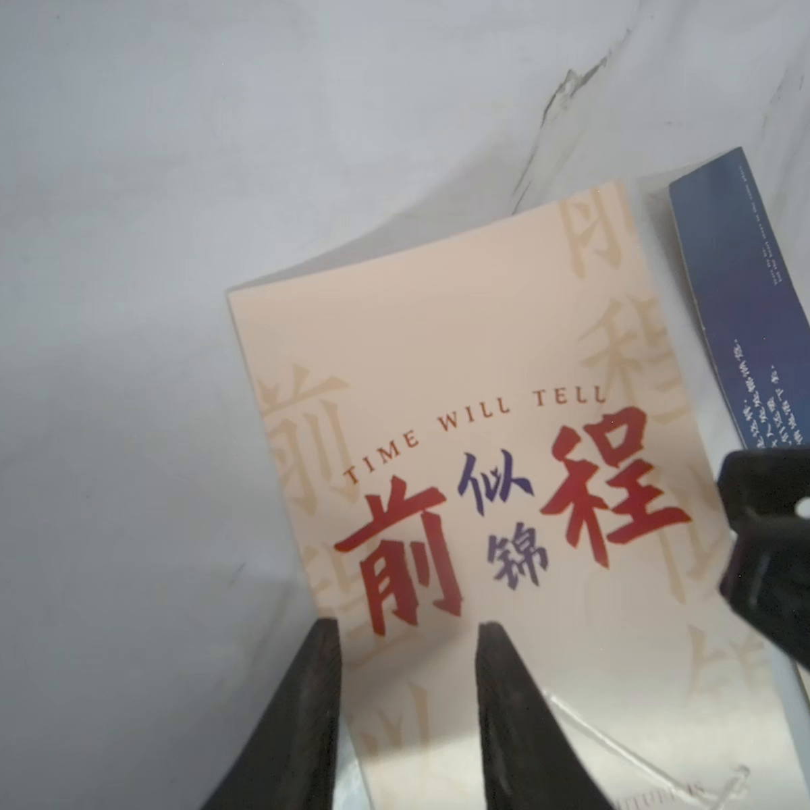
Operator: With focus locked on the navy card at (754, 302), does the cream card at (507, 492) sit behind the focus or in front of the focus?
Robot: in front of the focus
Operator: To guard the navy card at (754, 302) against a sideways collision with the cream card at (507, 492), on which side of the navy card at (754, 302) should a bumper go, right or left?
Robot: left
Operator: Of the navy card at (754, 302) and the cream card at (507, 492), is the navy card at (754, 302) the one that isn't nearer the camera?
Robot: yes
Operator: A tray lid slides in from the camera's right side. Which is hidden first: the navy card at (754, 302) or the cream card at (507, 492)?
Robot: the navy card
